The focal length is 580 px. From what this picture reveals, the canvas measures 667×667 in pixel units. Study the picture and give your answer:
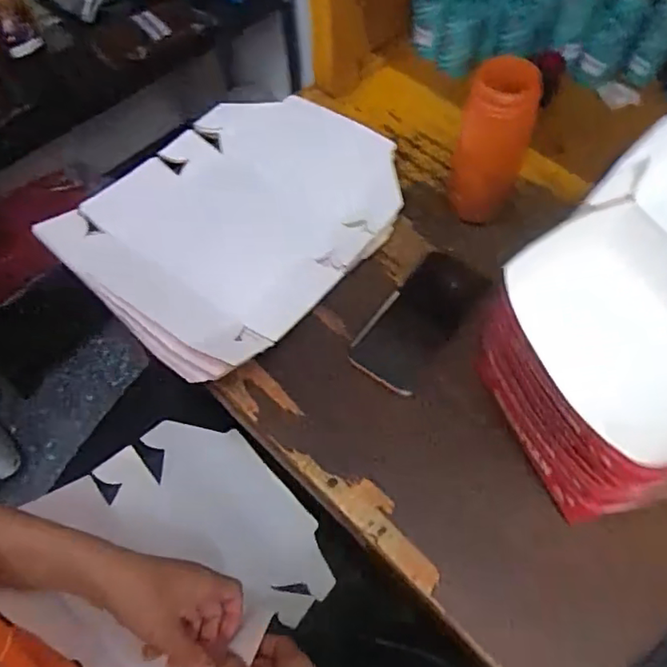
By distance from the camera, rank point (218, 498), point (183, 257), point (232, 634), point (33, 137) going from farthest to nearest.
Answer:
point (33, 137) → point (218, 498) → point (183, 257) → point (232, 634)

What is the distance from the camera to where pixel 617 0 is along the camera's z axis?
0.726 m

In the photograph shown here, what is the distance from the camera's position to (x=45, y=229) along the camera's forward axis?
64.2cm

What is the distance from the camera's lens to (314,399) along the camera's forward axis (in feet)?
1.915

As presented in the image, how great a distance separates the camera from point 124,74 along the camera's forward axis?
1264 millimetres

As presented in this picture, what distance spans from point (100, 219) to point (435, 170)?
0.409m

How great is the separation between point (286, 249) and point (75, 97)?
3.039 feet

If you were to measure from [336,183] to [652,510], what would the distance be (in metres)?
0.467

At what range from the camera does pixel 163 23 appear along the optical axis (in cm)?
125.4

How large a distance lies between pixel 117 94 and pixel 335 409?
103.6cm

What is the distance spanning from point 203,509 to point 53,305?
95.8 centimetres

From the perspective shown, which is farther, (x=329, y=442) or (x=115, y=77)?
(x=115, y=77)

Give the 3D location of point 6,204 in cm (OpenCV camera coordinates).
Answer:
(-73.4, -29.0, 130.7)

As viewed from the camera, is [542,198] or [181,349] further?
[542,198]

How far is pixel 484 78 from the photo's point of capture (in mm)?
555

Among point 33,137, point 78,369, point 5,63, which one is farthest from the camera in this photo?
point 78,369

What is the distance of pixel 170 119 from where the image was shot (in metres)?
1.301

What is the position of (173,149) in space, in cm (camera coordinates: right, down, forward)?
(-19.9, -22.8, 72.2)

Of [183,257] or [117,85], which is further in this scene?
[117,85]

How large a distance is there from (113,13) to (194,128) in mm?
794

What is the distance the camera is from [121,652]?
1.669 ft

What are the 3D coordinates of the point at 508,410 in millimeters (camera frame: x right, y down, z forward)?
(153, 68, 509)

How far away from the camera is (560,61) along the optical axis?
791 millimetres
